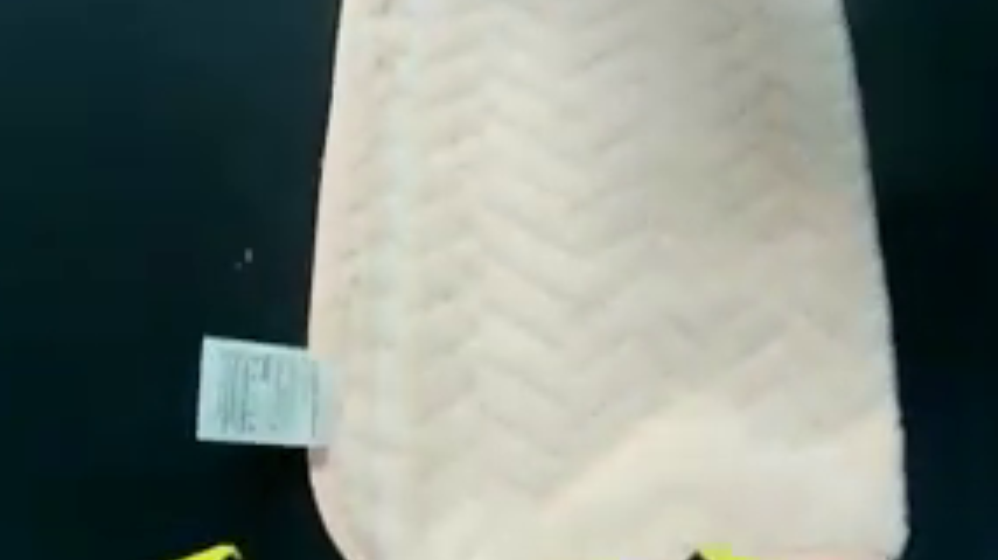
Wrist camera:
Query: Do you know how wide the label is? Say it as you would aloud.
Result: four centimetres
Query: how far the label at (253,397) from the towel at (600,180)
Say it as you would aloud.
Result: thirteen centimetres
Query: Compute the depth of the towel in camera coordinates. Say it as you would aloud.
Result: twenty-four centimetres
